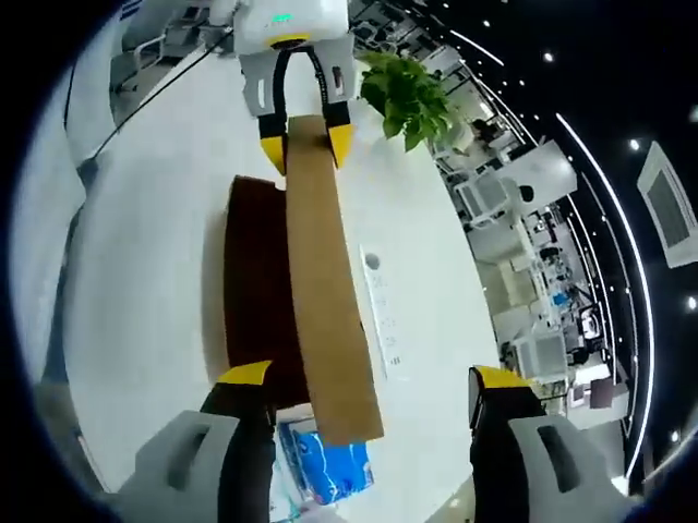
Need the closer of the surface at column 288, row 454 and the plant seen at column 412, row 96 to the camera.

the surface at column 288, row 454

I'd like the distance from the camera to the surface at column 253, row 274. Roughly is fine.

23 centimetres

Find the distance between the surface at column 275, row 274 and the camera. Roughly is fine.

25 centimetres

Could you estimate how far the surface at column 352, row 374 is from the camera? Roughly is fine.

12 centimetres

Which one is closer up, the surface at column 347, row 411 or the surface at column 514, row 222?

the surface at column 347, row 411

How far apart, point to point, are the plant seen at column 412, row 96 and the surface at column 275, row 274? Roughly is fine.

57 centimetres

